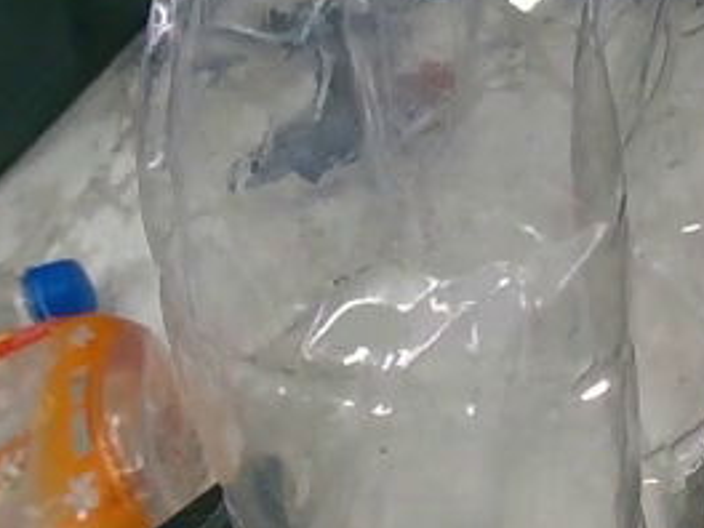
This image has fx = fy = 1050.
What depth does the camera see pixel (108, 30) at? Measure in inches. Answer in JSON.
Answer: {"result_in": 24.2}
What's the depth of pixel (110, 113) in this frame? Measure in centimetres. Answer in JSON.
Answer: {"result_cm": 60.0}
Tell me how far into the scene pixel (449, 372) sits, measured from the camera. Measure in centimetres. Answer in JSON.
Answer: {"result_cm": 10.6}
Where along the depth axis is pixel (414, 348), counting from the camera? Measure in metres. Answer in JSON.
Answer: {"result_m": 0.107}
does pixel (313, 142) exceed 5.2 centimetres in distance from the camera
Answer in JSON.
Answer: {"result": true}
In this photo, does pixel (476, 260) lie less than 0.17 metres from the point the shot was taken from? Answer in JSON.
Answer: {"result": true}
